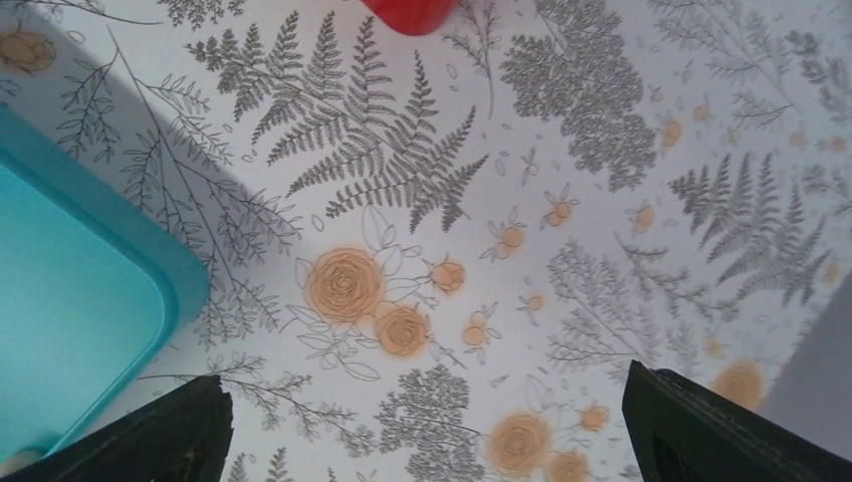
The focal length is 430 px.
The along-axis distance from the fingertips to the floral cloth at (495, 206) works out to 0.165 m.
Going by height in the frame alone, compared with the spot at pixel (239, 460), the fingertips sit higher.
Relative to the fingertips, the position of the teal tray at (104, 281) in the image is higher.
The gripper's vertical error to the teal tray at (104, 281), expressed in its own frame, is 0.029 m down.
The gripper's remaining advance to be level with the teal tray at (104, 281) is 0.096 m.
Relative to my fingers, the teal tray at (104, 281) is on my left.
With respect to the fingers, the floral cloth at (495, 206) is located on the right.
